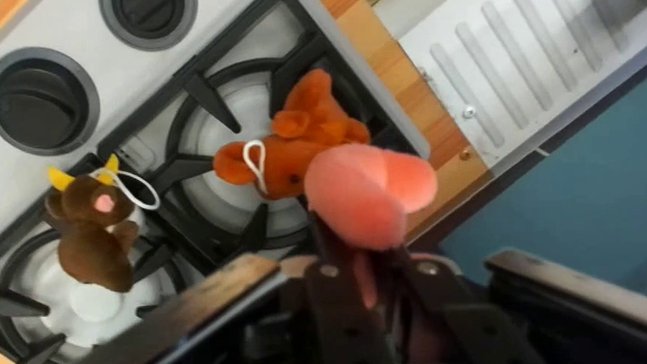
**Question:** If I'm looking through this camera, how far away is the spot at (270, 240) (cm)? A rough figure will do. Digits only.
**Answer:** 32

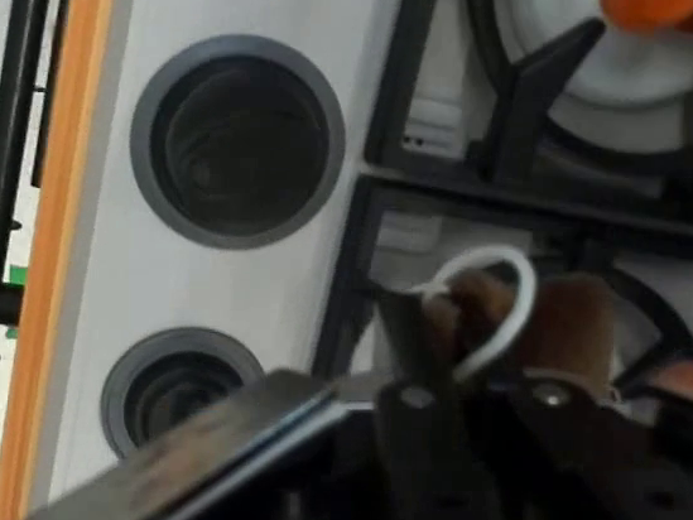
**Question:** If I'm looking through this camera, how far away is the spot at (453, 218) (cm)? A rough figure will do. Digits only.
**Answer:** 26

